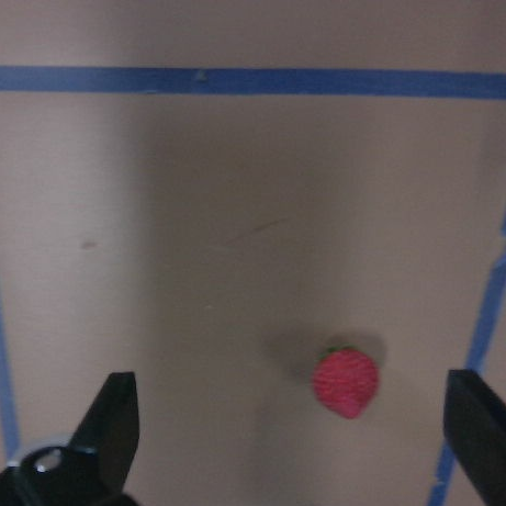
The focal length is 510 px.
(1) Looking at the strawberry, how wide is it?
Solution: around 3.1 centimetres
